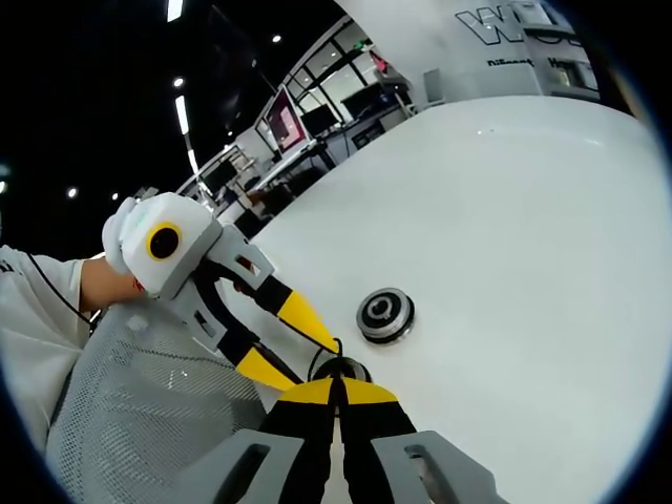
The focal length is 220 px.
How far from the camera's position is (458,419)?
0.090 metres

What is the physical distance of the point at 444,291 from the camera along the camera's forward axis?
15.8cm

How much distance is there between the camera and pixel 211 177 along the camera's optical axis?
2886 millimetres

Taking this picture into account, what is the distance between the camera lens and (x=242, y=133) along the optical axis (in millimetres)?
4307

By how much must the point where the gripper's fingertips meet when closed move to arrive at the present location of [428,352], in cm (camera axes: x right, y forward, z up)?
(5.7, 0.7, 0.6)

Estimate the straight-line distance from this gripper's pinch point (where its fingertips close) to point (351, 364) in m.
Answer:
0.013

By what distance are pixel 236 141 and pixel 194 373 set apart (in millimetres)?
5723

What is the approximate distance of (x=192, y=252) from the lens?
5.52 inches

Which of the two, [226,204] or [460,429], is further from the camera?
[226,204]

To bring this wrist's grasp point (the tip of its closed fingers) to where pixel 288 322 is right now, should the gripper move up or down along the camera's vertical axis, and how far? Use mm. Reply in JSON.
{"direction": "up", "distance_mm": 26}

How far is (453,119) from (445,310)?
66.0 centimetres

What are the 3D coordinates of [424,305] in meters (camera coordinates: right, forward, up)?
(0.067, 0.161, -0.027)

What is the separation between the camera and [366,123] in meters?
1.822

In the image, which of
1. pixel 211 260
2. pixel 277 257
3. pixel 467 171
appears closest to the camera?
pixel 211 260

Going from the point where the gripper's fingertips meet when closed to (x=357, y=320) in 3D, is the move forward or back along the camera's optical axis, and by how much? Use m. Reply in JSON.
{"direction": "forward", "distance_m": 0.038}

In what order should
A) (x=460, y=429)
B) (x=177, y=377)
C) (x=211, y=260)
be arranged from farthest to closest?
(x=177, y=377)
(x=211, y=260)
(x=460, y=429)

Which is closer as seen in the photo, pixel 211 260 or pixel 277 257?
pixel 211 260

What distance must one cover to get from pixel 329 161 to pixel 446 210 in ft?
2.405

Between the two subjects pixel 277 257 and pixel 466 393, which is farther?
pixel 277 257

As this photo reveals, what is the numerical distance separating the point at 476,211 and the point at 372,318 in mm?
160

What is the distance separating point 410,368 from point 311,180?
2452mm

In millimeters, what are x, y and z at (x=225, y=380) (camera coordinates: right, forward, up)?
(-131, 210, -128)

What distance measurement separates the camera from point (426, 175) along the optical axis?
30.8cm

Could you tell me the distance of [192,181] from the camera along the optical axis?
423.3cm

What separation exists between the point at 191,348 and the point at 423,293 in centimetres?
27.9

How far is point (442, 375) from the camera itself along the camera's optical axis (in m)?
0.116

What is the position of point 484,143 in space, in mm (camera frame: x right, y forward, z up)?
(266, 289, 230)
